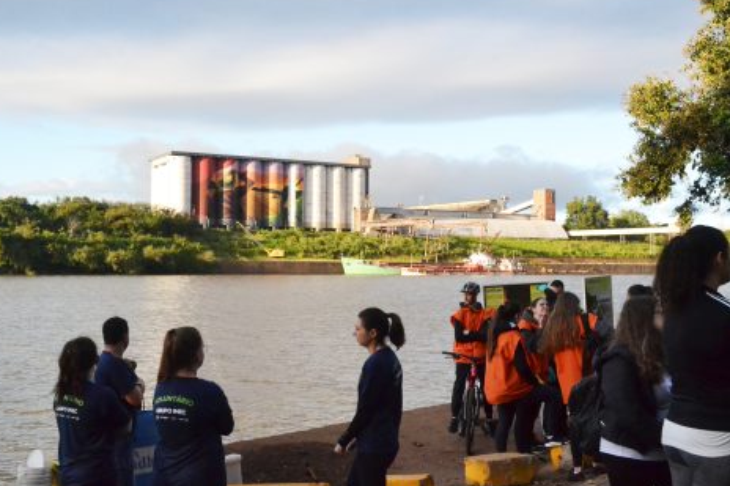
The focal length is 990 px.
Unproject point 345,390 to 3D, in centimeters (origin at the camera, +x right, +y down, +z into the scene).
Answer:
(-41, 306, 2046)

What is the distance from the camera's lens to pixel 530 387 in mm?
9580

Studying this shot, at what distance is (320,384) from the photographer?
21.5 metres

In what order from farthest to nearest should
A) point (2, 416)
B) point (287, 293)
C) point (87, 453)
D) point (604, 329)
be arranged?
point (287, 293) → point (2, 416) → point (604, 329) → point (87, 453)

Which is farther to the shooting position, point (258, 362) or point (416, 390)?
point (258, 362)

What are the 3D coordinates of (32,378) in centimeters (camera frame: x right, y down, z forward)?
(-773, 314, 2286)

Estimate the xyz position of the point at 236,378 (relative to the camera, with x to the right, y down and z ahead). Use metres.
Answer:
(-2.96, 3.12, 22.79)

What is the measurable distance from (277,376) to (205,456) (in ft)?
59.4

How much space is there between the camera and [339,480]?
32.8 ft

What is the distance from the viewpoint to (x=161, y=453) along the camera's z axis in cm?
522

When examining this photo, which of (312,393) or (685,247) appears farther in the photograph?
(312,393)

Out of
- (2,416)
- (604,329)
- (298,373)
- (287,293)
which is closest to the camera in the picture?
(604,329)

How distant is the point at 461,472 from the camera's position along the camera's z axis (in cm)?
1015

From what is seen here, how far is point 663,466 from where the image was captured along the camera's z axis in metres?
4.70

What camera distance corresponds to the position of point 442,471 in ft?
33.7

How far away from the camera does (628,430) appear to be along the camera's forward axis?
4.67 m

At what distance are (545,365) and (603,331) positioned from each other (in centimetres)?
108

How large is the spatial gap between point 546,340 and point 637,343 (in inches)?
155

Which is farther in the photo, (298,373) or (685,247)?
(298,373)

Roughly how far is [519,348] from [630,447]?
4.68 m

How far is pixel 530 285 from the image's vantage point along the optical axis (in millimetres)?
12328

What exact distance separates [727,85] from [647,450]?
14.6 meters

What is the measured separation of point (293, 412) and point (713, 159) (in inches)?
331
